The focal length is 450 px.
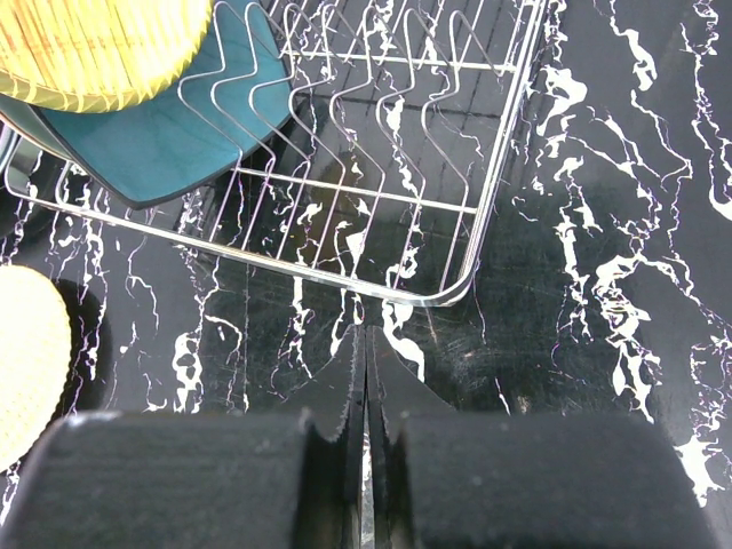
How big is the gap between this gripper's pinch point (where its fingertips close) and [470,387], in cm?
15.8

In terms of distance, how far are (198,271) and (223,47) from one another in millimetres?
172

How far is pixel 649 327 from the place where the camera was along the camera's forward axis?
0.266m

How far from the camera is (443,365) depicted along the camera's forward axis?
11.51 inches

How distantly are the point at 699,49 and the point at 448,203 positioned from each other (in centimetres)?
19.8

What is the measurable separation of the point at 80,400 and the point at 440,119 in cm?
36.6

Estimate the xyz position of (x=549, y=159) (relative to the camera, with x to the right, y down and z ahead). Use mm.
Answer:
(125, -84, 311)

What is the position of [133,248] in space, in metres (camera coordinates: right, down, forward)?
(-0.208, -0.027, 0.389)

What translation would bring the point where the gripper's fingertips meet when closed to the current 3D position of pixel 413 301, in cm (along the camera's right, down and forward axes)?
(3.1, -0.4, 15.6)

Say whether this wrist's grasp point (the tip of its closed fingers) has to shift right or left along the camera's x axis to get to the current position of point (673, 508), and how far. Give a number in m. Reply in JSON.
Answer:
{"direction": "right", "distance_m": 0.022}

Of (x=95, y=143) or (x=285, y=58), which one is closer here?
(x=95, y=143)

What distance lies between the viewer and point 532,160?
0.314 m

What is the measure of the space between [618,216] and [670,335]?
8.0cm

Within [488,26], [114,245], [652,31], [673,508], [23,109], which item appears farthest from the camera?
[114,245]

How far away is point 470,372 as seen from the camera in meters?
0.287

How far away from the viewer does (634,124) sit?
301mm

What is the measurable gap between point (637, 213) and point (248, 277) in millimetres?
278

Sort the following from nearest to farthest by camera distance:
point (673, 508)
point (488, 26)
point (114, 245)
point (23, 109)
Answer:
1. point (673, 508)
2. point (23, 109)
3. point (488, 26)
4. point (114, 245)

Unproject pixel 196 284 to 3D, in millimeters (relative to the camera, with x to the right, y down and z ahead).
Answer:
(-141, 4, 362)

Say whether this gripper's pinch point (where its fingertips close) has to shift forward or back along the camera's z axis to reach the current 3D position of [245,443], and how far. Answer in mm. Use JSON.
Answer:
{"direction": "back", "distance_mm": 112}

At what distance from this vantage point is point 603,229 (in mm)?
288

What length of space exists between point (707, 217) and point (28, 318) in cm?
51.2

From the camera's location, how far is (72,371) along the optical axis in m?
0.371

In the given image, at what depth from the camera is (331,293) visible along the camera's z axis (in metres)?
0.327

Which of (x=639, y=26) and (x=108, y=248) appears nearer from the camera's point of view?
(x=639, y=26)

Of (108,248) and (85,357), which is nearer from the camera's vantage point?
(85,357)

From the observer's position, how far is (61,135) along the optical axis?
10.16 inches
